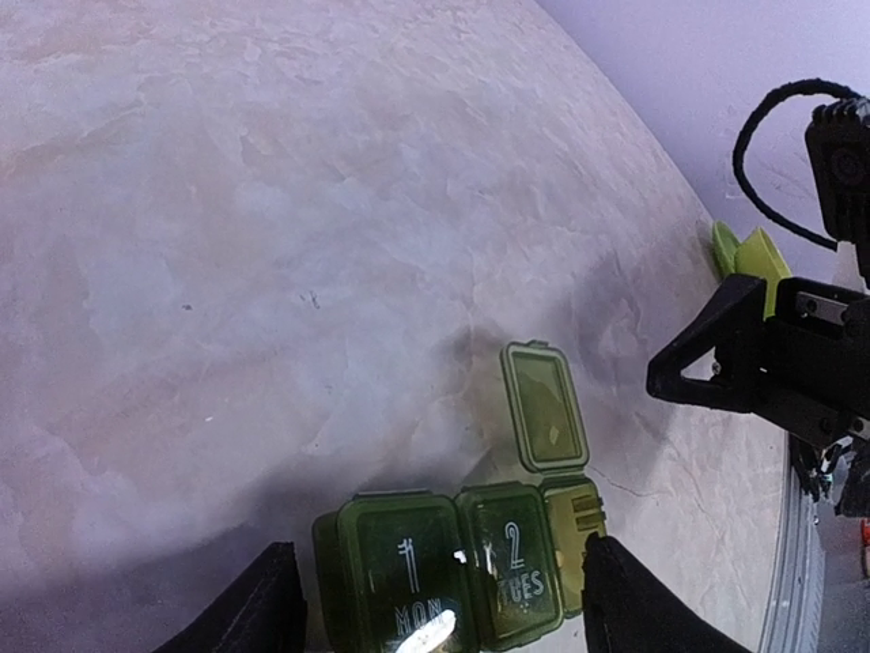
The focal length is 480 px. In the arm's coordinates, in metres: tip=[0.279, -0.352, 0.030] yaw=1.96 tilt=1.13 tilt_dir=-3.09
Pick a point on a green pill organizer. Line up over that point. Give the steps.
Green pill organizer: pixel (472, 572)
Going straight down, the gripper lands at: (442, 564)
Offset right in the image ≈ 0.007 m
Offset up in the image ≈ -0.001 m
Image right, in the arm's axes = (cos(yaw), sin(yaw)) = (cos(1.96), sin(1.96)) = (-0.379, 0.925)
Image up, in the arm's axes = (-sin(yaw), cos(yaw)) = (-0.925, -0.379)
Move = offset right × image right + offset up × image up = 0.007 × (-0.379, 0.925) + (-0.001) × (-0.925, -0.379) = (-0.002, 0.007) m
Goal = tip + move = (0.279, -0.352) + (-0.002, 0.007) = (0.277, -0.345) m
Length of the move = √((-0.002)² + 0.007²) = 0.007 m
Lined up already (within 0.02 m)? 0.007 < 0.02, so yes
